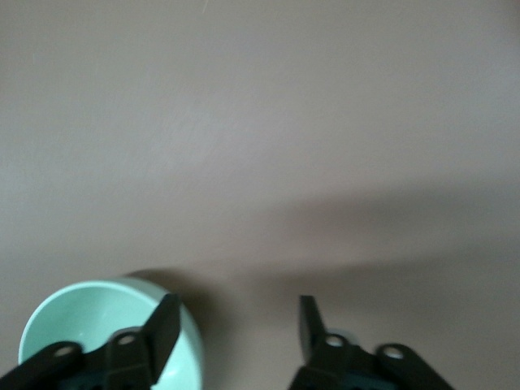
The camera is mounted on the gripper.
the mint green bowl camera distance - 255 mm
